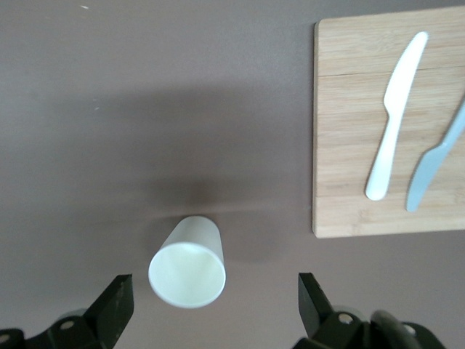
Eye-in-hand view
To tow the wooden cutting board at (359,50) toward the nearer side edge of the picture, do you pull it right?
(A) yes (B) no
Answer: (A)
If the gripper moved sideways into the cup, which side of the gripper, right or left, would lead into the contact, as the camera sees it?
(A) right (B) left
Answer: (B)
